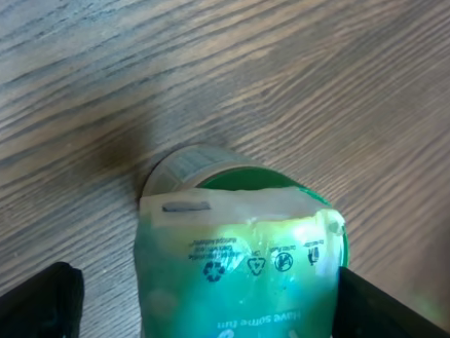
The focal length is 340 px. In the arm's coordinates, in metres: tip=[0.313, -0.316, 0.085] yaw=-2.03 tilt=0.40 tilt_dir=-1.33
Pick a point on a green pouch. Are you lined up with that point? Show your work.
Green pouch: at (242, 275)
Where the gripper would land: (197, 281)
Error right in the picture: about 0.004 m
Error up in the picture: about 0.013 m
Picture right, in the arm's axes = (cos(yaw), sin(yaw)) = (cos(-2.03), sin(-2.03)) = (-0.443, -0.896)
Picture up, in the arm's axes = (-sin(yaw), cos(yaw)) = (0.896, -0.443)
Move = error right * picture right + error up * picture up = 0.004 * (-0.443, -0.896) + 0.013 * (0.896, -0.443) = (0.010, -0.009) m
Goal = tip + move = (0.313, -0.316) + (0.010, -0.009) = (0.323, -0.325) m
Distance to move = sqrt(0.010^2 + (-0.009)^2) = 0.013 m
Lined up (within 0.02 m)? 0.013 < 0.02, so yes
